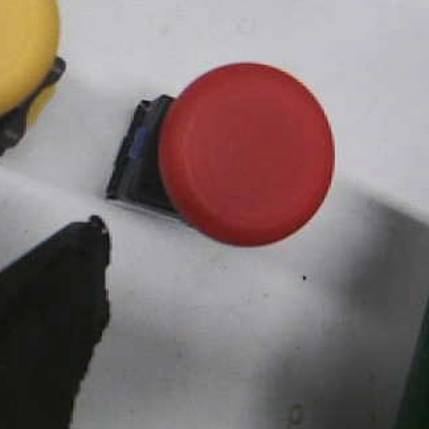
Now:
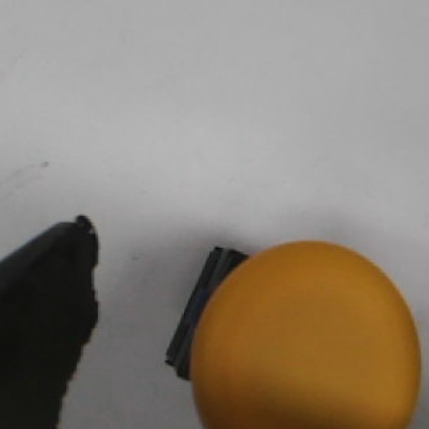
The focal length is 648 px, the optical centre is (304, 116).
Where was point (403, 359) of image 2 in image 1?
[37, 37]
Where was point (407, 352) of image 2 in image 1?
[43, 34]
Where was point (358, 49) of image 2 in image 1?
out of view
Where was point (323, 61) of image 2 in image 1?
out of view
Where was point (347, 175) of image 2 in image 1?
out of view
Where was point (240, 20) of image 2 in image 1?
out of view
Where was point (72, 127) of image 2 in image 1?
out of view
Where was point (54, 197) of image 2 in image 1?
out of view
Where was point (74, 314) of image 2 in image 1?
on the gripper
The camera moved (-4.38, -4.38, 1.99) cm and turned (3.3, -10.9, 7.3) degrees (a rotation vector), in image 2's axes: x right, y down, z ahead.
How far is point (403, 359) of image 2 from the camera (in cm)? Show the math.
Match in image 1: (37, 37)
Lens distortion: small
With the camera's turn undone = (37, 37) rotated by (-3.3, 10.9, -7.3) degrees = (168, 103)
Disparity in y = 103 - 359 = -256 px
Pixels from centre = 103 - 116 = -13 px
Depth = (focal length * move down - pixels from centre * move ahead) / disparity = (648 * (-4.38) - (-13) * 1.99) / (-256) = (-2838.24 - (-25.87)) / (-256) = -2812.37 / (-256) = 11.0 cm
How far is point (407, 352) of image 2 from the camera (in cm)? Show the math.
Match in image 1: (43, 34)
Lens distortion: small
With the camera's turn undone = (43, 34) rotated by (-3.3, 10.9, -7.3) degrees = (173, 99)
Disparity in y = 99 - 352 = -253 px
Pixels from centre = 99 - 116 = -17 px
Depth = (focal length * move down - pixels from centre * move ahead) / disparity = (648 * (-4.38) - (-17) * 1.99) / (-253) = (-2838.24 - (-33.83)) / (-253) = -2804.41 / (-253) = 11.1 cm
